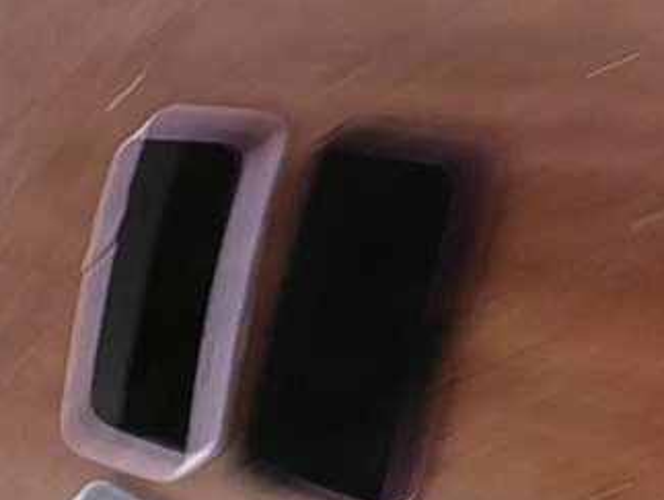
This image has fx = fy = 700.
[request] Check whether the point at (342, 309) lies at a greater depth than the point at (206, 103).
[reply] no
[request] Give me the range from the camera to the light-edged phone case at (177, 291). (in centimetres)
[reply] Close to 29.6 centimetres.
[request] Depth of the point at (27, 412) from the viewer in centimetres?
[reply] It's roughly 32.9 centimetres from the lens.
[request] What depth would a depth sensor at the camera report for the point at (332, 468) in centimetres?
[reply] 25.6 centimetres.
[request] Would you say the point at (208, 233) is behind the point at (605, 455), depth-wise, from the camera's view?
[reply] yes
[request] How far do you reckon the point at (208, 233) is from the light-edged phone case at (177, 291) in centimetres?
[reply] Estimated: 2.8 centimetres.
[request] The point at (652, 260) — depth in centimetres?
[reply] Somewhere near 24.2 centimetres.
